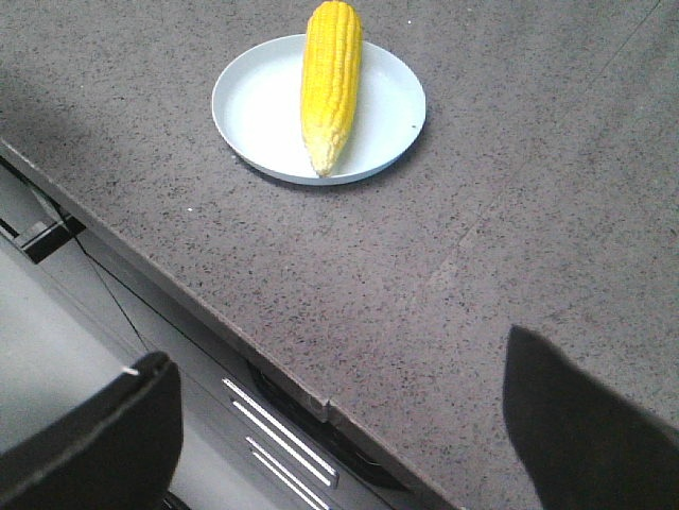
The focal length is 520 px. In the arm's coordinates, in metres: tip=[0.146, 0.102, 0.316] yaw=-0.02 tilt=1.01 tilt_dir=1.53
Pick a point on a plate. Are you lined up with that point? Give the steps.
Plate: at (256, 95)
Going straight down, the gripper lands: below the picture
Error right in the picture ≈ -0.071 m
Error up in the picture ≈ 0.349 m
Picture right, in the arm's axes = (cos(yaw), sin(yaw)) = (cos(-0.02), sin(-0.02)) = (1.000, -0.020)
Picture up, in the arm's axes = (-sin(yaw), cos(yaw)) = (0.020, 1.000)
Move = error right * picture right + error up * picture up = -0.071 * (1.000, -0.020) + 0.349 * (0.020, 1.000) = (-0.064, 0.350) m
Goal = tip + move = (0.146, 0.102) + (-0.064, 0.350) = (0.082, 0.452) m
Distance to move = sqrt((-0.064)^2 + 0.350^2) = 0.356 m
Lined up (within 0.02 m)? 0.356 >= 0.02, so no
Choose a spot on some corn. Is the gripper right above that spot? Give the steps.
Corn: at (333, 29)
Going straight down, the gripper lands: below the picture
Error right in the picture ≈ -0.001 m
Error up in the picture ≈ 0.368 m
Picture right, in the arm's axes = (cos(yaw), sin(yaw)) = (cos(-0.02), sin(-0.02)) = (1.000, -0.020)
Picture up, in the arm's axes = (-sin(yaw), cos(yaw)) = (0.020, 1.000)
Move = error right * picture right + error up * picture up = -0.001 * (1.000, -0.020) + 0.368 * (0.020, 1.000) = (0.006, 0.368) m
Goal = tip + move = (0.146, 0.102) + (0.006, 0.368) = (0.152, 0.470) m
Distance to move = sqrt(0.006^2 + 0.368^2) = 0.368 m
Lined up (within 0.02 m)? 0.368 >= 0.02, so no
